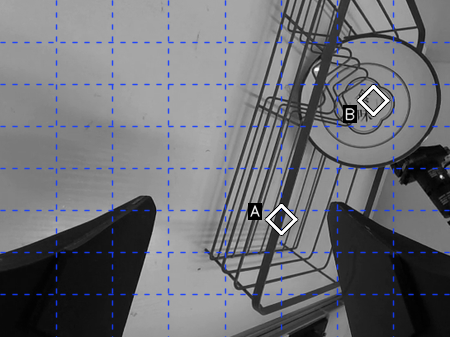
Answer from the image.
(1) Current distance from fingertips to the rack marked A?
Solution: 0.169 m
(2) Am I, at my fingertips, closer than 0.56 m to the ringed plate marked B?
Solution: yes
